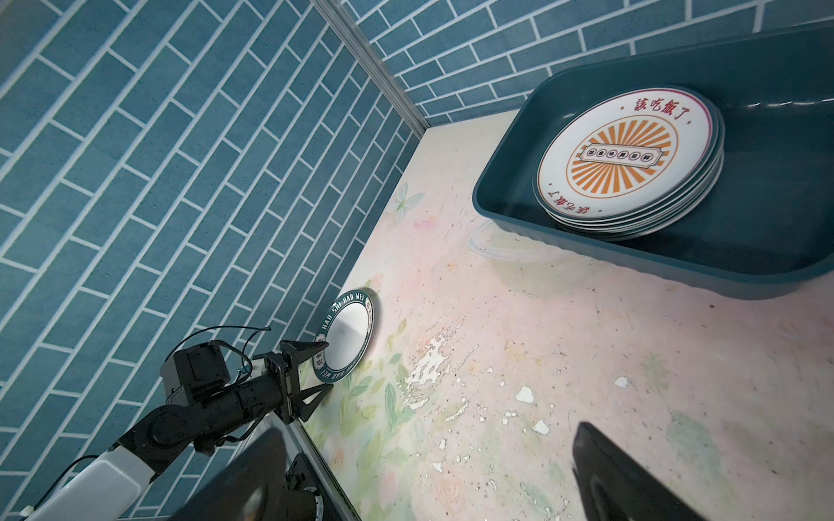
Operator: Give me the in-plane correction for aiming the gripper at the top plate @ (x=641, y=140). Roughly is fine. Answer in a sentence.
Robot: Depth aside, aligning with the top plate @ (x=641, y=140) needs a move of 26 centimetres to the right and 6 centimetres up.
Operator: Could you tell me how far to the left or right the dark teal plastic bin @ (x=751, y=243) is from the fingers? Roughly is fine. Answer in a sentence.
Robot: The lateral shift required before the jaws line up with the dark teal plastic bin @ (x=751, y=243) is 32 centimetres to the right.
Operator: How far away does the top plate @ (x=641, y=140) sit from the point where this was shot? Roughly is fine. Answer in a sentence.
Robot: Looking through the camera, the top plate @ (x=641, y=140) is about 34 centimetres away.
Operator: In the direction the gripper is pointing, how far off is the dark teal plastic bin @ (x=751, y=243)? Roughly is fine. Answer in a sentence.
Robot: The remaining forward travel before the fingers are even with the dark teal plastic bin @ (x=751, y=243) is 20 centimetres.
